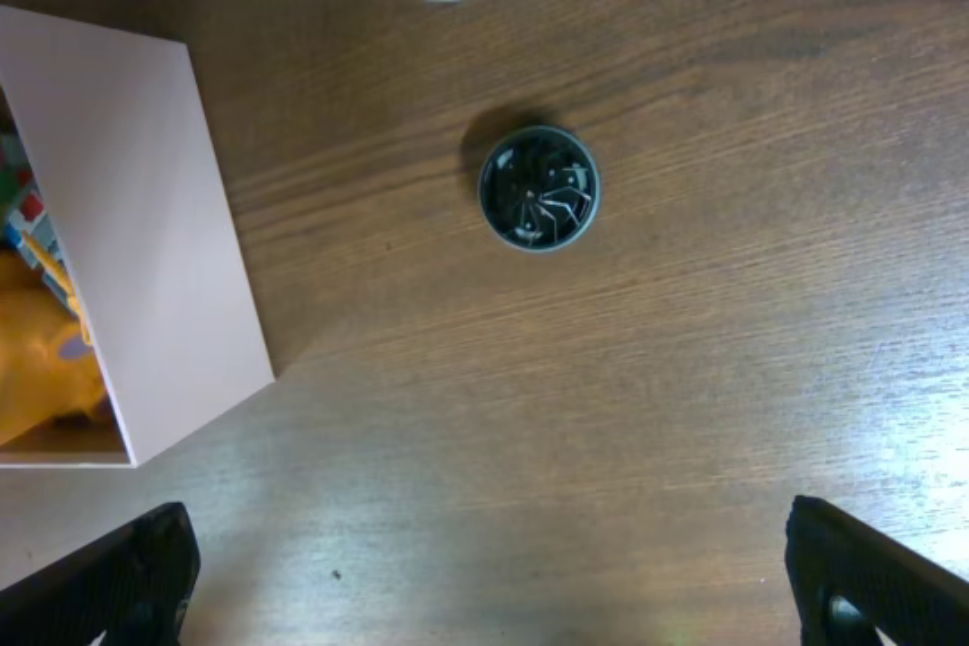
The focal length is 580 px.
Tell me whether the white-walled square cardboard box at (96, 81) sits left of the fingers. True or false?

True

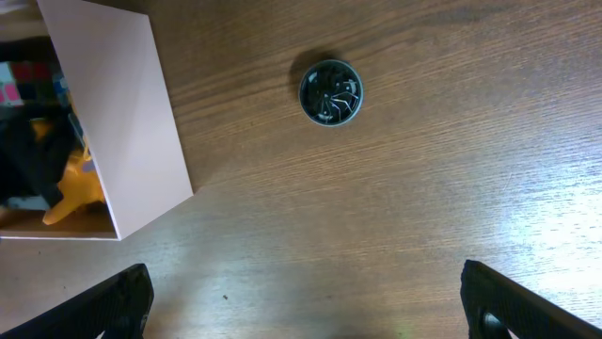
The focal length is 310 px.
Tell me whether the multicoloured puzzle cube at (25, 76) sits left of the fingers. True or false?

True

